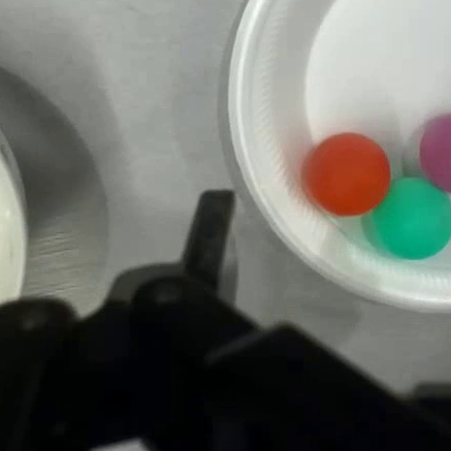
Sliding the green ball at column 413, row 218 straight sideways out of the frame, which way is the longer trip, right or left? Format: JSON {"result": "left"}
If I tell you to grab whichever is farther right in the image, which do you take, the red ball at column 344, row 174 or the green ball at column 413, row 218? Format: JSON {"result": "the green ball"}
